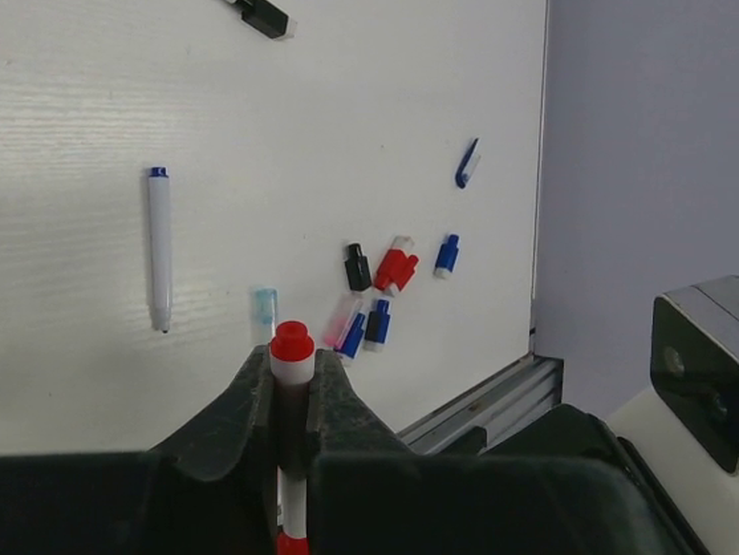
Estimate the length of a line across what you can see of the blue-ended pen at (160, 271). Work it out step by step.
True size ≈ 8.3 cm
Edge pixels: (159, 167), (162, 331)
Size in the image = √((162 - 159)² + (331 - 167)²) = 164 px
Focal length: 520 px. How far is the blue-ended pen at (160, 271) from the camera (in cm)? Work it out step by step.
Distance from the camera = focal length × true size / size in the image = 520 × 8.3 / 164 = 26.3 cm
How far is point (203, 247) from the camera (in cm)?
28.7
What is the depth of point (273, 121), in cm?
31.0
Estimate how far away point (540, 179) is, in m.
0.605
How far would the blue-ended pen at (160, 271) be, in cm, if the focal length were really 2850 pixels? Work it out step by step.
Distance from the camera = focal length × true size / size in the image = 2850 × 8.3 / 164 = 144.2 cm
